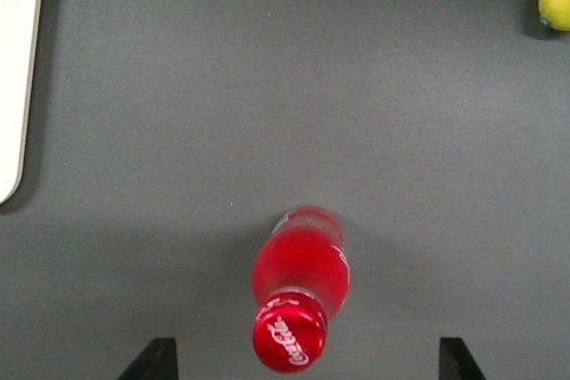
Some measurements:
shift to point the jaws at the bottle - Left by 0.4 cm and up by 1.1 cm
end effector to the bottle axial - 4.9 cm
